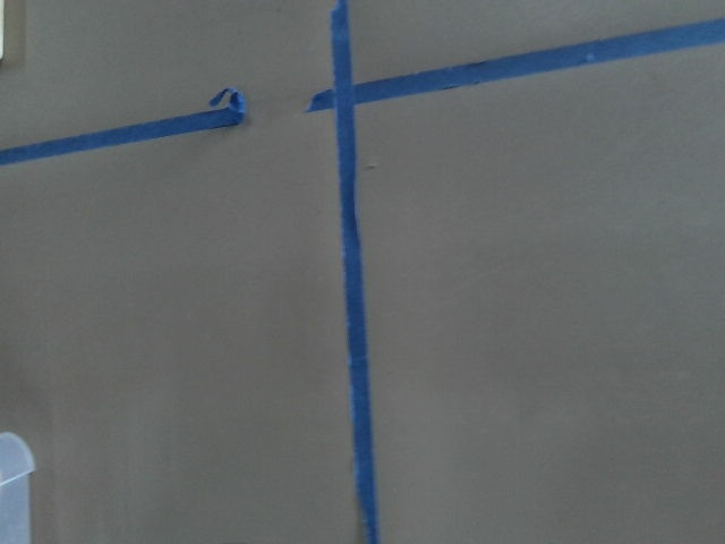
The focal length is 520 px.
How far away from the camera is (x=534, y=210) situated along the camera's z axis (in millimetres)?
233

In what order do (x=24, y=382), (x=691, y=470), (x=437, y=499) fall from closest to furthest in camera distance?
1. (x=691, y=470)
2. (x=437, y=499)
3. (x=24, y=382)

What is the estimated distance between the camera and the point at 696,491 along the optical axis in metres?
0.211

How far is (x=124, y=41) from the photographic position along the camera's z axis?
305 millimetres

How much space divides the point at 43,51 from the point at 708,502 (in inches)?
16.65

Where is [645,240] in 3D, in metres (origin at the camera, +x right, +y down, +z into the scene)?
(0.118, -0.012, 0.219)

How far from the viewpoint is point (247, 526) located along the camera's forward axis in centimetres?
26.9

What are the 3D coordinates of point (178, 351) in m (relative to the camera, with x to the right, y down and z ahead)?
(-0.101, 0.045, 0.286)

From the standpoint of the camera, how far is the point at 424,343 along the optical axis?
0.805ft

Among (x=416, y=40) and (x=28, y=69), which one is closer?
(x=416, y=40)

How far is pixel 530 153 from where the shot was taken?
23.4cm

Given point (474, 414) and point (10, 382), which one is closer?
point (474, 414)

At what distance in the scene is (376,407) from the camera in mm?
251

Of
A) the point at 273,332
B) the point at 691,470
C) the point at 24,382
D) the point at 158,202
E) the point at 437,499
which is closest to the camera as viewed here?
the point at 691,470

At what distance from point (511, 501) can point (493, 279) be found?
0.323ft

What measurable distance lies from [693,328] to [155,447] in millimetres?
270

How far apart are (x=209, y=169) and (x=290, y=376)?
0.120 meters

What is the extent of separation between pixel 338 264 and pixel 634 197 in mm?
136

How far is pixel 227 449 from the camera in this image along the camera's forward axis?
27.5 cm

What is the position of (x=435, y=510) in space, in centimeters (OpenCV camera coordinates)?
(3.3, 11.0, 24.1)

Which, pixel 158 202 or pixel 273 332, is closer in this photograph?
pixel 273 332

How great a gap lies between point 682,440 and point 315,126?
8.54 inches

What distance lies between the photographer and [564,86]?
0.758ft
